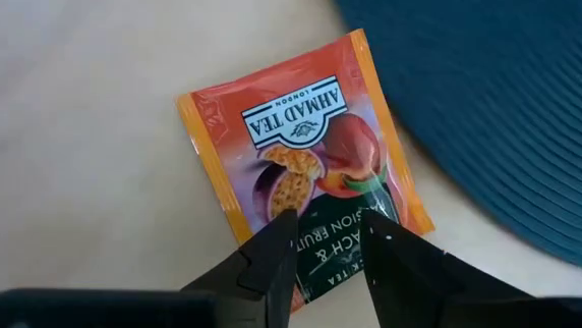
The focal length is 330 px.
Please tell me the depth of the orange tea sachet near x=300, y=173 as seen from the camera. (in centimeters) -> 10.5 centimeters
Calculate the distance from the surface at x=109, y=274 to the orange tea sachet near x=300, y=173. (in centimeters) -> 6.2 centimeters
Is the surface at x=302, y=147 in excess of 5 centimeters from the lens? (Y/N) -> Y
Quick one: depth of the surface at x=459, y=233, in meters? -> 0.122 meters
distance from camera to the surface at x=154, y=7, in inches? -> 3.7 inches
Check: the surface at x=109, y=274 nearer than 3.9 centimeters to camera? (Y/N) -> N
